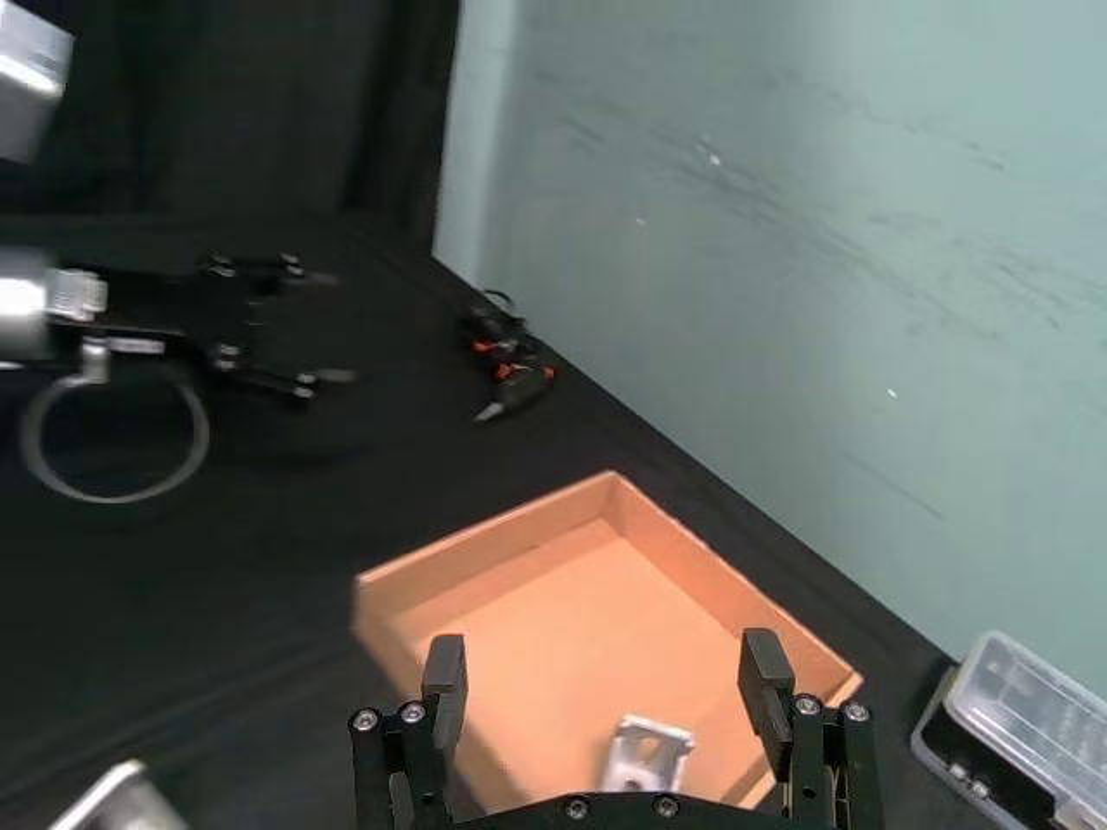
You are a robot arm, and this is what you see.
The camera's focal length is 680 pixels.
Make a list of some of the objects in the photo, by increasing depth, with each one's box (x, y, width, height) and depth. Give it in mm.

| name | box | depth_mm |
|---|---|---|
| silver metal bracket | [600, 714, 95, 78] | 340 |
| clear plastic case | [944, 633, 163, 195] | 377 |
| orange cardboard box | [355, 472, 506, 341] | 417 |

